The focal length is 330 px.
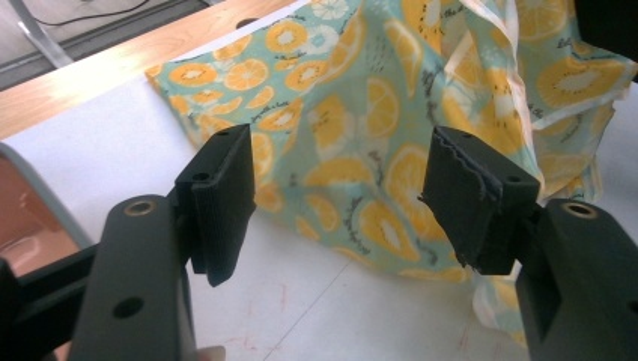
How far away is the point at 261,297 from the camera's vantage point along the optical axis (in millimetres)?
232

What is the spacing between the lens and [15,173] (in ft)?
0.638

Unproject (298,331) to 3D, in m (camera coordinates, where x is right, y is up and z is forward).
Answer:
(-0.014, -0.102, 0.220)

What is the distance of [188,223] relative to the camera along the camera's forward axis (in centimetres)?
8.1

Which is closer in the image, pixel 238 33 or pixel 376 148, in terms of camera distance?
pixel 376 148

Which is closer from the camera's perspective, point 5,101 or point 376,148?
point 376,148

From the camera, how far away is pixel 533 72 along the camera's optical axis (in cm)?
20.8

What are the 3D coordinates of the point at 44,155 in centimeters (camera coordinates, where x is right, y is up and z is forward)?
(-24.4, 2.2, 28.7)

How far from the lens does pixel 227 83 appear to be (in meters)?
0.330

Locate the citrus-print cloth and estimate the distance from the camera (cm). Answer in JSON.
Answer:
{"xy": [391, 113], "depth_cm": 19.8}

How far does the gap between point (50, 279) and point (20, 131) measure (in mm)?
353

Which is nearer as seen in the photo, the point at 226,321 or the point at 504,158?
the point at 504,158

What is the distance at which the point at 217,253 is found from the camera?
0.084 meters

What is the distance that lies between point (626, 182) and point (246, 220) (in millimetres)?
408

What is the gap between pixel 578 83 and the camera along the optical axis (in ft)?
0.659

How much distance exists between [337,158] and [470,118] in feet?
0.289

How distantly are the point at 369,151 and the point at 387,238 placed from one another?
0.063 metres

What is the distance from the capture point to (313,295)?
23.6 cm
